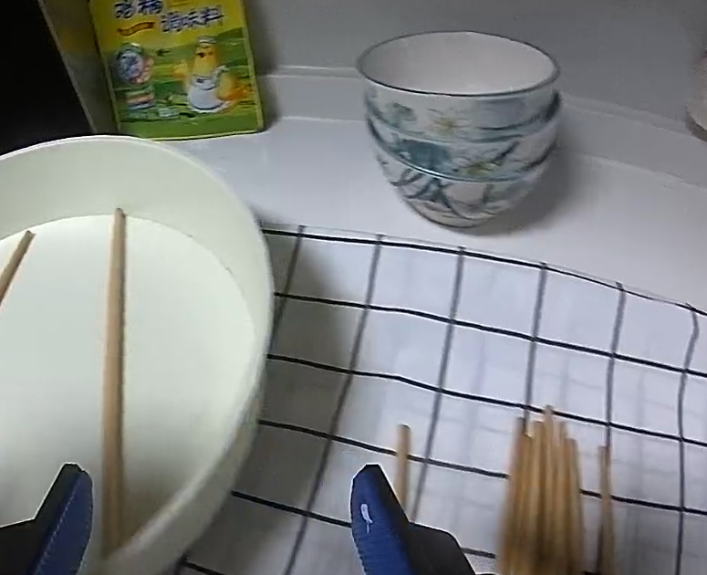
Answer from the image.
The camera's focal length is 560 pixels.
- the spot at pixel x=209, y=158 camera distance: 416mm
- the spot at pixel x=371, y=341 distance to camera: 294mm
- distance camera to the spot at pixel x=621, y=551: 222mm
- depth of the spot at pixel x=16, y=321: 281mm
